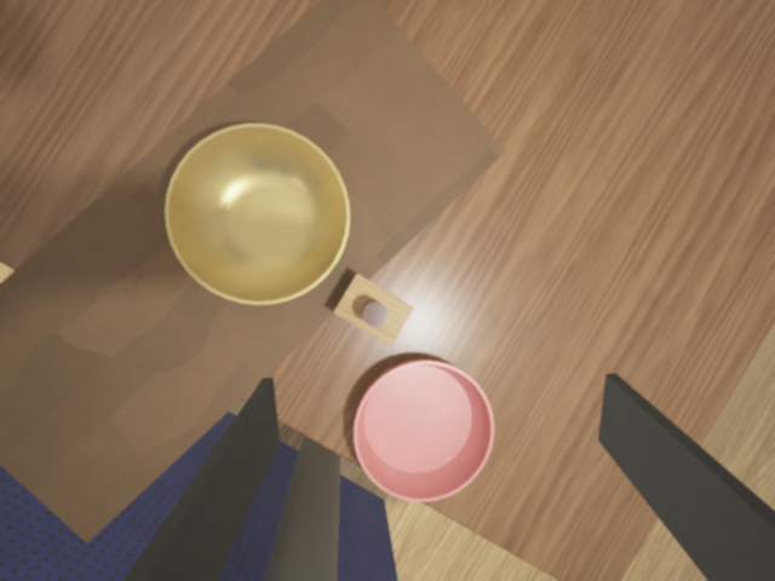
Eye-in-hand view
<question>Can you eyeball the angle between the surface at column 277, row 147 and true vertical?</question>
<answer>About 34°</answer>
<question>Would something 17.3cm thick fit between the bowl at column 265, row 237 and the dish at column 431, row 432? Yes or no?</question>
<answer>No</answer>
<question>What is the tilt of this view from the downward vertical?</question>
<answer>About 6°</answer>
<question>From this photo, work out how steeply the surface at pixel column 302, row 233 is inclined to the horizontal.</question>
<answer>About 5°</answer>
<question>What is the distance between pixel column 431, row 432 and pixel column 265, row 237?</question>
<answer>About 25.9cm</answer>
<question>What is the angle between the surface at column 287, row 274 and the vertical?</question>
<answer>About 47°</answer>
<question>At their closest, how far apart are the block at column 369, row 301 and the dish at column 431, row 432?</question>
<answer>About 2.0cm</answer>
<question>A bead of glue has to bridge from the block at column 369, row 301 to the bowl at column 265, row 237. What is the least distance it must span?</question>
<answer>About 2.4cm</answer>
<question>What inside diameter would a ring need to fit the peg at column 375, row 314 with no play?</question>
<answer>About 2.1cm</answer>
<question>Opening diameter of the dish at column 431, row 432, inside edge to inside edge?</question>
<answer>About 12.9cm</answer>
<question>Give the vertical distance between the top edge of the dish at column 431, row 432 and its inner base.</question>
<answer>About 3.5cm</answer>
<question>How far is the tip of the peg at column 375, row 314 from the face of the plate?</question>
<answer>About 3.1cm</answer>
